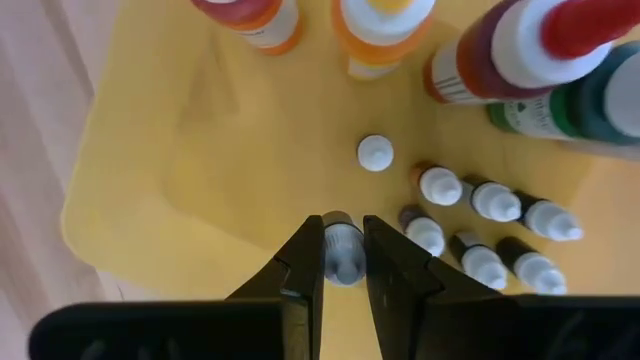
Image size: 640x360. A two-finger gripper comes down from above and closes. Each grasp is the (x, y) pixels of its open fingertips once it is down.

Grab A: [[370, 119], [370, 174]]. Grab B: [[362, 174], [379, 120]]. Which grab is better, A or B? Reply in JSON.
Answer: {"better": "A", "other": "blocked"}

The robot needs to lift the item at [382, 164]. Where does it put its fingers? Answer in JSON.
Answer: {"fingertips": [[367, 118], [373, 175]]}

